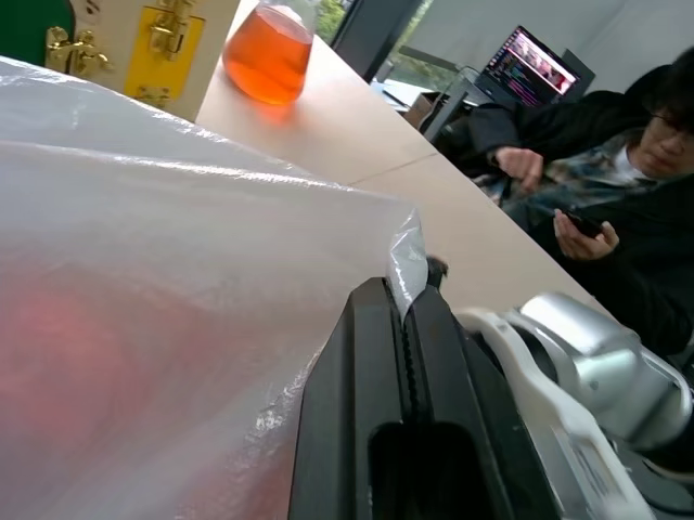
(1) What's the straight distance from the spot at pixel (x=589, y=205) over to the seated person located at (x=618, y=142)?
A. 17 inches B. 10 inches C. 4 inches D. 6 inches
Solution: D
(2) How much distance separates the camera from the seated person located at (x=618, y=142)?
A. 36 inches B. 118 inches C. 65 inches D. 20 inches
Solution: A
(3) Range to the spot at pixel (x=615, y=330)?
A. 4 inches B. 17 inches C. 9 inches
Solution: C
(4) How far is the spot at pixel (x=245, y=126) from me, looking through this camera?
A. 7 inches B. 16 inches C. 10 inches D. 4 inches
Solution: B
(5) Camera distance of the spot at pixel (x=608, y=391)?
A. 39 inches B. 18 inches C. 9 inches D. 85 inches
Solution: C
